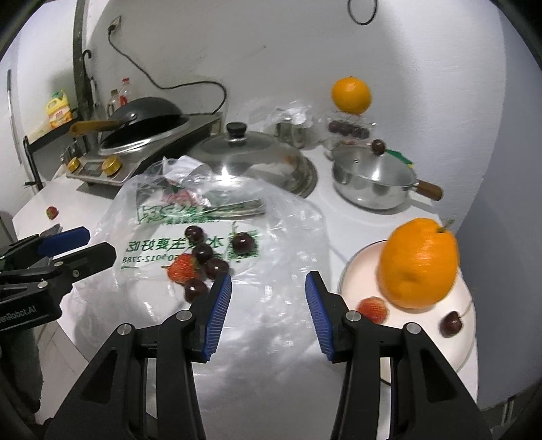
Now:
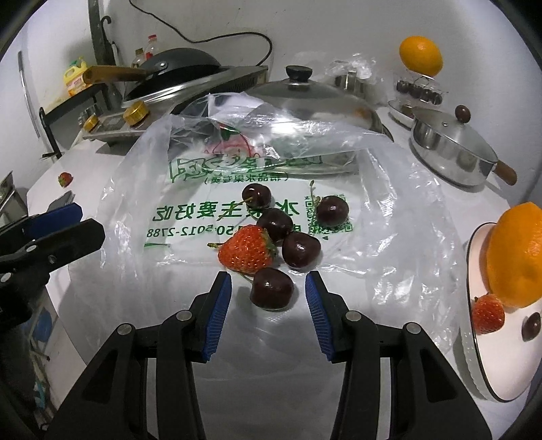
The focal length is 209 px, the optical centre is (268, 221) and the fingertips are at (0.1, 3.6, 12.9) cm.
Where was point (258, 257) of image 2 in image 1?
[188, 273]
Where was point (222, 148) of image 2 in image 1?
[173, 198]
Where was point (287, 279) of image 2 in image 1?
[204, 286]
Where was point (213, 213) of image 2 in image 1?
[166, 246]
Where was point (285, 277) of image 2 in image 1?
[203, 284]
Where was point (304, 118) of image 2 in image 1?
[237, 172]
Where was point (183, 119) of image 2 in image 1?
[146, 177]
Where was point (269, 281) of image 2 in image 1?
[194, 287]
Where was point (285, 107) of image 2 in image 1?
[224, 162]
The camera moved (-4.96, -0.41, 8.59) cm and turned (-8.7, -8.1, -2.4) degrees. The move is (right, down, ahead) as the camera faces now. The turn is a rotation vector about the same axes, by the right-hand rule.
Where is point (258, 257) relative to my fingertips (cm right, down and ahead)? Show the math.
Match in image 1: (188, 273)
Lens distortion: too large to triangulate
Depth by eye: about 13.4 cm
Right of the camera = (x - centre x) * depth / focal length = (258 - 268) * 13.4 / 209 = -0.6 cm
Down from the camera = (y - centre y) * depth / focal length = (257 - 221) * 13.4 / 209 = 2.3 cm
From the fingertips = (right, down, depth) - fingertips = (-0.6, 2.3, 13.4) - (0.1, 3.6, 12.9) = (-0.7, -1.3, 0.5) cm
Between the fingers? maybe
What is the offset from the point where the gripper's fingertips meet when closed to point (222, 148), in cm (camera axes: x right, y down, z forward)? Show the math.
Match in image 1: (173, 198)
Lens distortion: too large to triangulate
Depth by eye: about 22.5 cm
Right of the camera: about -5.3 cm
Down from the camera: about -8.4 cm
From the fingertips = (right, down, depth) - fingertips = (-5.3, -8.4, 22.5) - (0.1, 3.6, 12.9) = (-5.4, -12.0, 9.6) cm
Between the fingers? no
